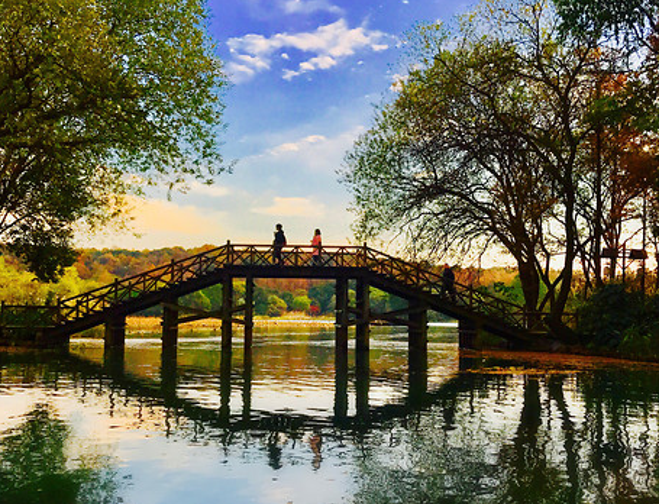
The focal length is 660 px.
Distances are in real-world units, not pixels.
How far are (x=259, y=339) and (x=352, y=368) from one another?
69.1ft

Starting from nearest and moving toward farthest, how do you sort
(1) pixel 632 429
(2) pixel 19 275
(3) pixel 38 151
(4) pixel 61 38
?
(1) pixel 632 429 → (4) pixel 61 38 → (3) pixel 38 151 → (2) pixel 19 275

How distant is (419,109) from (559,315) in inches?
441

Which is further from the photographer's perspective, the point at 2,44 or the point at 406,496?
the point at 2,44

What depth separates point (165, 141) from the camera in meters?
23.9

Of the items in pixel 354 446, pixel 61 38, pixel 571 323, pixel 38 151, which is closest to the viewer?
pixel 354 446

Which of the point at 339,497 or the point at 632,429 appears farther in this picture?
the point at 632,429

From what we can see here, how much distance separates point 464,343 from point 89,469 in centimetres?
2704

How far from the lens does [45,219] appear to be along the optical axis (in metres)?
31.0

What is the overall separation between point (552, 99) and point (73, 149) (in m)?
20.2

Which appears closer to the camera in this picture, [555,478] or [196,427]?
[555,478]

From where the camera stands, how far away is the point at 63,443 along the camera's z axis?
9.11 m

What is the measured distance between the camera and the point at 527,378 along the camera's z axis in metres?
19.2

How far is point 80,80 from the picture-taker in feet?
68.0

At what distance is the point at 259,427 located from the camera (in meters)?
10.9

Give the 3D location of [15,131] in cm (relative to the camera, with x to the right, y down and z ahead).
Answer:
(-1027, -395, 2103)

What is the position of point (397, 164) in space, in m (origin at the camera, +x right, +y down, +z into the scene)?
(3.24, -4.18, 31.78)

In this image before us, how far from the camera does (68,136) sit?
23.2 m

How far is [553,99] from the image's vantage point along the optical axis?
29.5 meters

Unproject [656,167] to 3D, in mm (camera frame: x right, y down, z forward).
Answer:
(13982, -3611, 29016)

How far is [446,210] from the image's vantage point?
102 ft

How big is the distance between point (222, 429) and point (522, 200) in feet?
73.8

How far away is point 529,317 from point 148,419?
940 inches
